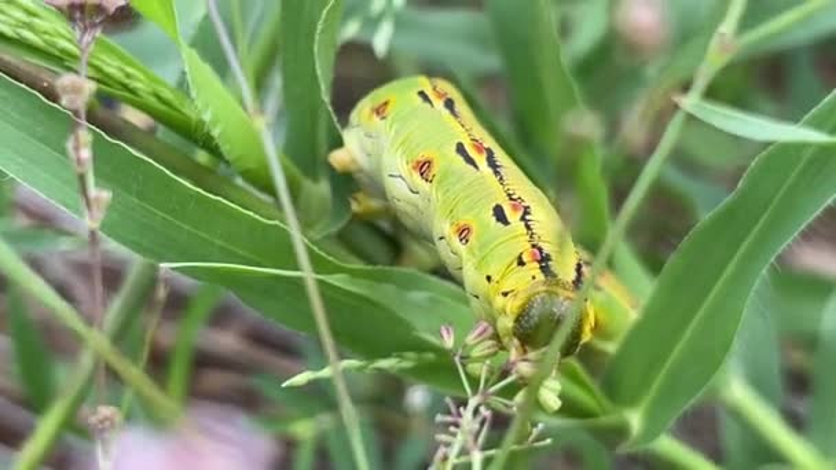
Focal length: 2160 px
In camera coordinates, the thin stem @ (88, 182) has a depth of 0.30 metres.
The camera is separated from pixel (546, 305) by 0.34 metres.
The estimated depth of pixel (125, 168) from the camera is 0.36 metres.
Pixel (543, 224) is at a depth of 0.36 metres.
